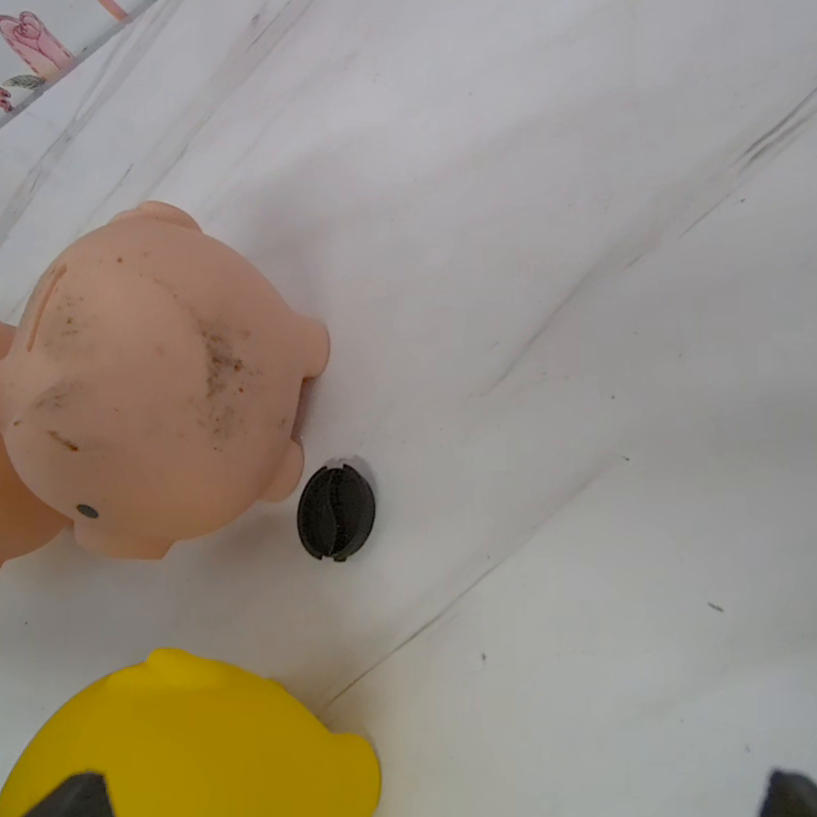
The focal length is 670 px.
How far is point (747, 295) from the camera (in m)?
0.200
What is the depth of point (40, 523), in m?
0.313
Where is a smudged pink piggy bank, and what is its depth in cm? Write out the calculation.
Location: (141, 393)
Edges: (57, 510), (261, 275)
Span in the image = √((261 − 57)² + (510 − 275)²) = 311 px
Physical span ≈ 10.4 cm
Distance from the camera = focal length × physical span ÷ span in the image = 670 × 10.4 ÷ 311 = 22.4 cm
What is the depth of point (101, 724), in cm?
17.2
